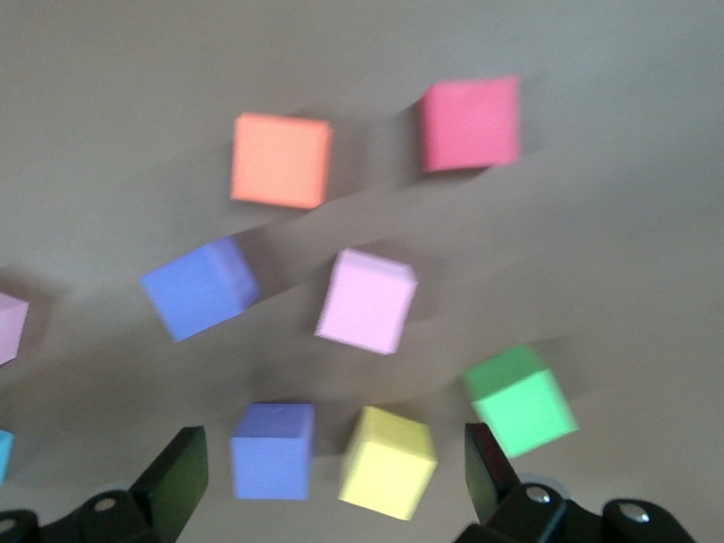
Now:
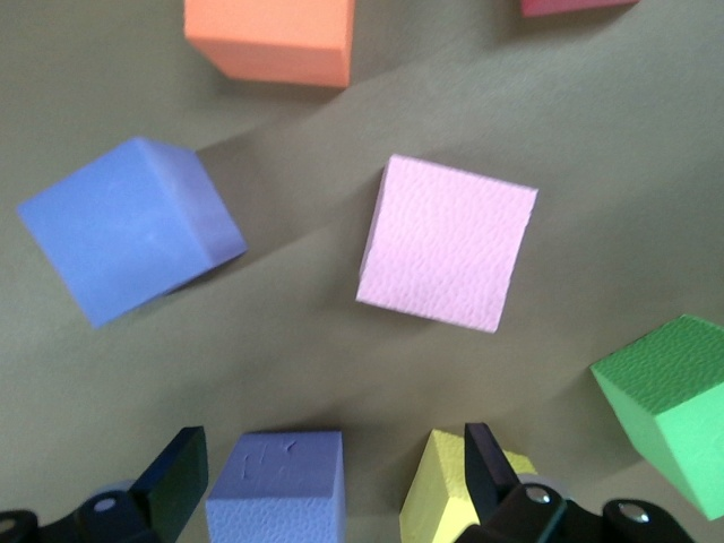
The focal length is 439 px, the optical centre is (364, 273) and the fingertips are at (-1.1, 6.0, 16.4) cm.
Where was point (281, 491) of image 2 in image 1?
[274, 436]
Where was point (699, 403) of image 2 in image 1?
[506, 395]
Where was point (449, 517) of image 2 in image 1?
[366, 452]
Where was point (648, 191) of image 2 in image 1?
[499, 271]
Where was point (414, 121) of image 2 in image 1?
[360, 225]
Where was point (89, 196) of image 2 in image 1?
[178, 274]
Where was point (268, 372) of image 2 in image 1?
[270, 366]
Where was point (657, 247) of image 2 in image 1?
[504, 304]
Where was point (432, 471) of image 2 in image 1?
[361, 428]
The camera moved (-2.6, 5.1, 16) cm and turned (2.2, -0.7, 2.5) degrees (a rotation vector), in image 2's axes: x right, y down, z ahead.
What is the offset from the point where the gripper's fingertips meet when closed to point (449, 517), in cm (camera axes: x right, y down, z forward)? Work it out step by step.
Same point in image 1: (366, 452)
Lens distortion: small
Corrected for the turn = (366, 452) rotated by (-2.2, 0.7, -2.5) degrees = (380, 472)
Parallax in x = 380 − 449 = -69 px
Pixels from centre = 380 − 364 = 16 px
Depth = (focal length × move right − pixels from centre × move ahead) ÷ parallax = (439 × (-2.6) − 16 × 16) ÷ (-69) = (-1141.4 − 256) ÷ (-69) = -1397.4 ÷ (-69) = 20.3 cm
Right of the camera = (x − centre x) × depth ÷ focal length = (449 − 364) × 20.3 ÷ 439 = 3.9 cm
Down from the camera = (y − centre y) × depth ÷ focal length = (517 − 273) × 20.3 ÷ 439 = 11.3 cm
From the fingertips = (right, down, depth) − fingertips = (3.9, 11.3, 20.3) − (-1.1, 6.0, 16.4) = (5.0, 5.3, 3.9) cm
Between the fingers? no
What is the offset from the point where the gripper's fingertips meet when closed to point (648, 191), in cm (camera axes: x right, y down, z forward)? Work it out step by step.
Same point in image 1: (499, 271)
Lens distortion: small
Corrected for the turn = (499, 271) rotated by (-2.2, 0.7, -2.5) degrees = (505, 282)
Parallax in x = 505 − 648 = -143 px
Pixels from centre = 505 − 364 = 141 px
Depth = (focal length × move right − pixels from centre × move ahead) ÷ parallax = (439 × (-2.6) − 141 × 16) ÷ (-143) = (-1141.4 − 2256) ÷ (-143) = -3397.4 ÷ (-143) = 23.8 cm
Right of the camera ≈ 15.6 cm
Down from the camera ≈ -4.5 cm
From the fingertips = (right, down, depth) − fingertips = (15.6, -4.5, 23.8) − (-1.1, 6.0, 16.4) = (16.7, -10.5, 7.4) cm
Between the fingers? no
